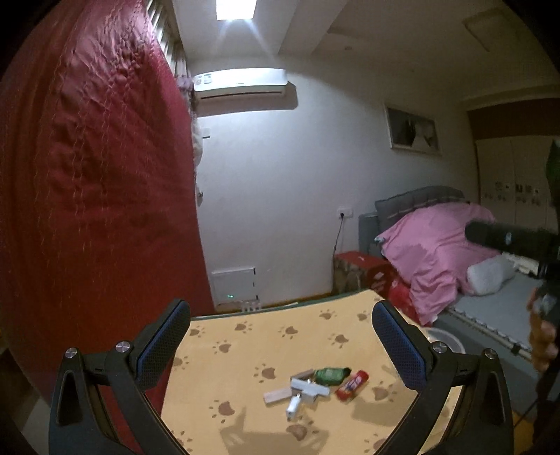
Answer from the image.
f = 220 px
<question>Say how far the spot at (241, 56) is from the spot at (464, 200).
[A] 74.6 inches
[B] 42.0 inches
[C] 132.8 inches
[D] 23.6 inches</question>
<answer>C</answer>
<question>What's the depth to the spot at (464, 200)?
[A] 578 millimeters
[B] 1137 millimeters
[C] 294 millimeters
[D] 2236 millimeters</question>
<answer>D</answer>
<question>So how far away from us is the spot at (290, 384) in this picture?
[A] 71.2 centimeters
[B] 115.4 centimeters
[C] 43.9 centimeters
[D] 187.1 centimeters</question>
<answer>C</answer>
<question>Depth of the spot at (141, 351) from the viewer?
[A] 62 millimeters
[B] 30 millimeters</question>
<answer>A</answer>
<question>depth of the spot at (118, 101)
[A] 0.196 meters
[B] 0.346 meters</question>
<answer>B</answer>
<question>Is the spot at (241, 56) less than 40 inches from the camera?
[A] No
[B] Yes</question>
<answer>A</answer>
